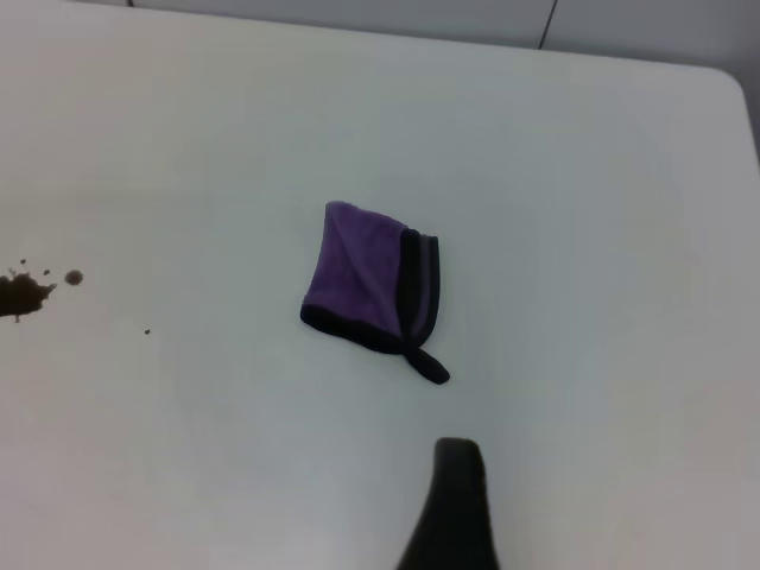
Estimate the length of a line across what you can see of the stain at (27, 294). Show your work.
True size ≈ 3.4 cm
Edges: (27, 273), (27, 314)
Apparent size = 314 - 273 = 41 px
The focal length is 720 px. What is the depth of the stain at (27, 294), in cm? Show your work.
Distance = focal length · true size / apparent size = 720 · 3.4 / 41 = 59.7 cm
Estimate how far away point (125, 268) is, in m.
0.580
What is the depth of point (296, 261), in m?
0.591
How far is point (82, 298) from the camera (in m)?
0.568
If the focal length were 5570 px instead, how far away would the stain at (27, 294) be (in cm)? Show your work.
Distance = focal length · true size / apparent size = 5570 · 3.4 / 41 = 461.9 cm
